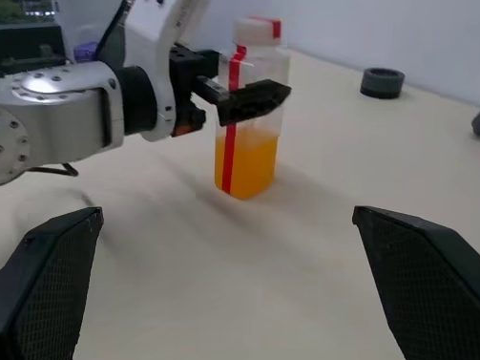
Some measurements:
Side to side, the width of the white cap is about 2 cm.
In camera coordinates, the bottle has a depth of 34 cm.
